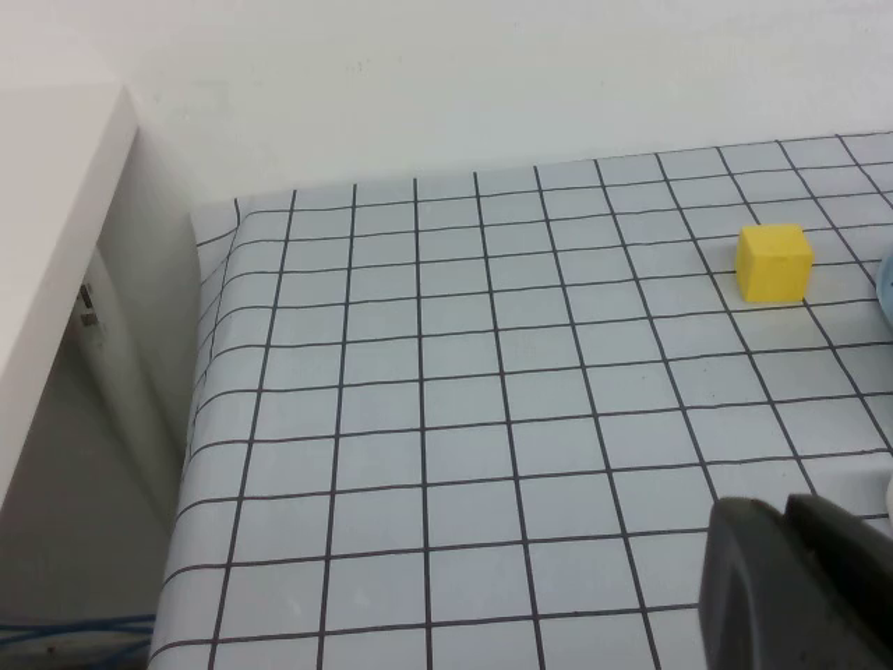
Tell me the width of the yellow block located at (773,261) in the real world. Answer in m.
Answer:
Best guess: 0.047 m.
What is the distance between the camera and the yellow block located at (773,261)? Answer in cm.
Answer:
53.4 cm from the camera.
